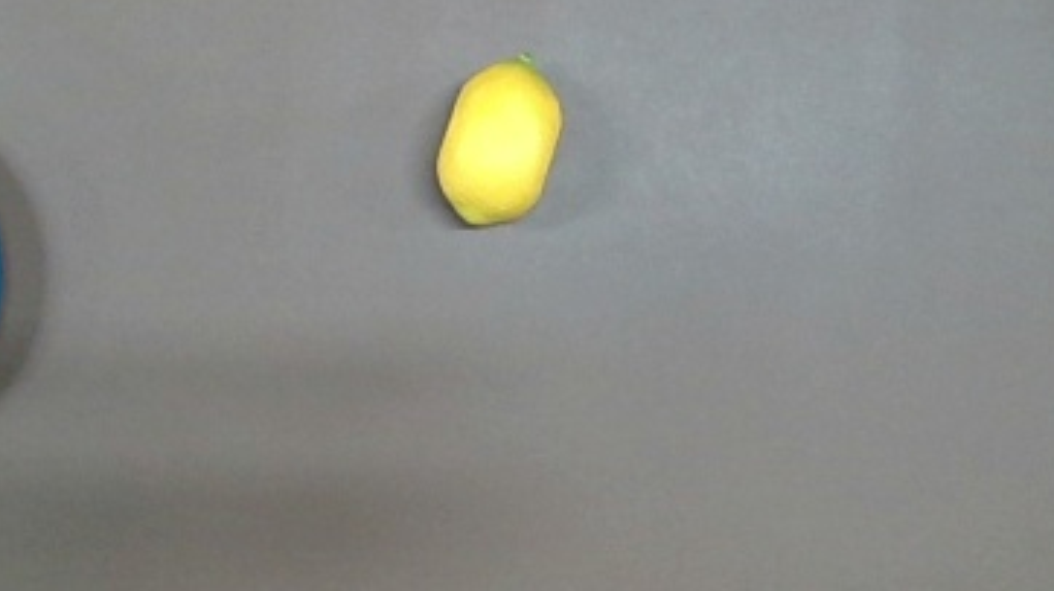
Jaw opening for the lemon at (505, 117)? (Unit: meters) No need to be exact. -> 0.05
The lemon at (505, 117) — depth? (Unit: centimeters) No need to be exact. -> 56
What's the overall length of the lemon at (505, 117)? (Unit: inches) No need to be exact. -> 4
